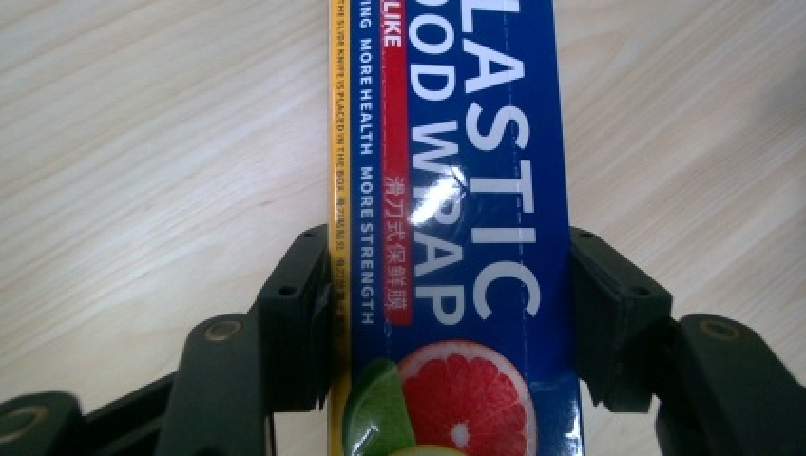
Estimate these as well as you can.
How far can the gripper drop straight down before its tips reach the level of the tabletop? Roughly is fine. Around 70 mm.
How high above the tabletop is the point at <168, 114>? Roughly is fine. Around 0 mm.
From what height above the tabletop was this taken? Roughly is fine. Around 179 mm.
